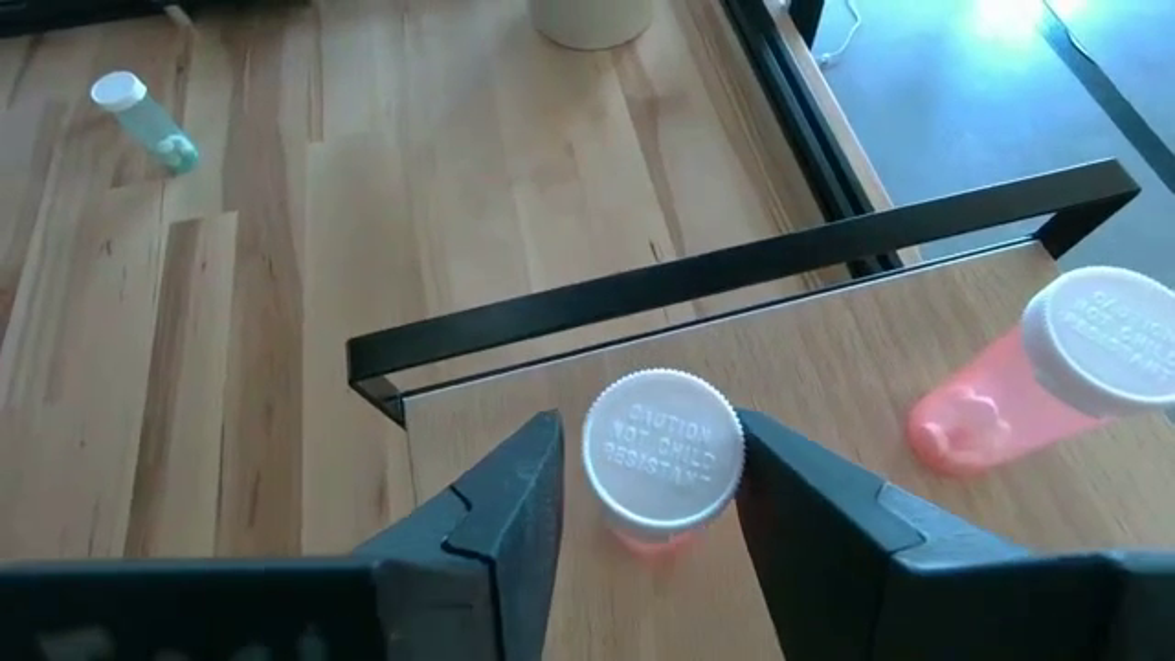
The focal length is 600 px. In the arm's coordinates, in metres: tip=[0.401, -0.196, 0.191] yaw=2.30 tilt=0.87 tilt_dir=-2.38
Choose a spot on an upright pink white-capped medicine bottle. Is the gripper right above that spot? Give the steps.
Upright pink white-capped medicine bottle: pixel (661, 461)
Going straight down, the gripper lands at: (656, 432)
Error right in the image ≈ 0.000 m
Error up in the image ≈ -0.009 m
Image right, in the arm's axes = (cos(yaw), sin(yaw)) = (cos(2.30), sin(2.30)) = (-0.666, 0.746)
Image up, in the arm's axes = (-sin(yaw), cos(yaw)) = (-0.746, -0.666)
Move = error right · image right + error up · image up = 0.000 · (-0.666, 0.746) + (-0.009) · (-0.746, -0.666) = (0.007, 0.006) m
New position = tip + move = (0.401, -0.196) + (0.007, 0.006) = (0.408, -0.190) m
Length of the move = √(0.007² + 0.006²) = 0.009 m
Lined up (within 0.02 m)? 0.009 < 0.02, so yes
